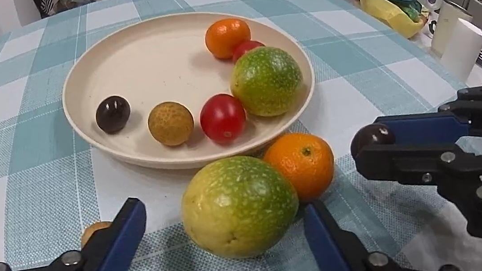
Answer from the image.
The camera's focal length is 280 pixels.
Turning the picture 90 degrees clockwise into portrait, which half would hold the cream plate @ <155, 60>, the top or bottom?

top

Which way should the camera turn, right or left, for the cream plate @ <155, 60> to leave the frame before whatever is at the centre of the current view does?

right

